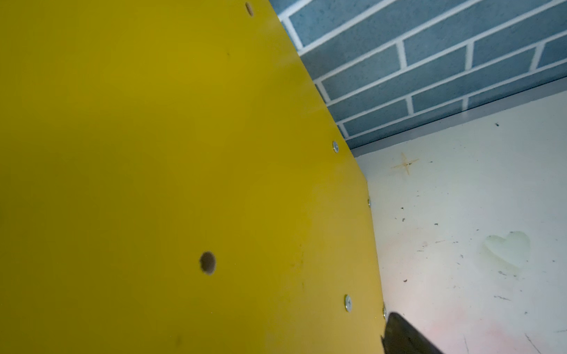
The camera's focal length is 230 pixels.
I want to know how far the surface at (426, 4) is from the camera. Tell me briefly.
The camera is 23.7cm from the surface at (426, 4).
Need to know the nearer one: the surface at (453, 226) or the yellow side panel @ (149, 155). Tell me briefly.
The yellow side panel @ (149, 155) sits closer.
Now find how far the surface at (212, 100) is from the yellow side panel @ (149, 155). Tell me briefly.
Estimated: 3.6cm.
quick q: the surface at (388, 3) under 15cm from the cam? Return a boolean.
False
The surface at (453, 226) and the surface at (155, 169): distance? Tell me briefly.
Straight line: 31.6cm.
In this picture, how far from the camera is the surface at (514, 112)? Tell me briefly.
Depth: 29.5cm.
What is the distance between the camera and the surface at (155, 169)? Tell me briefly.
Approximately 6.1cm.
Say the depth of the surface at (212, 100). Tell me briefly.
8.8cm.
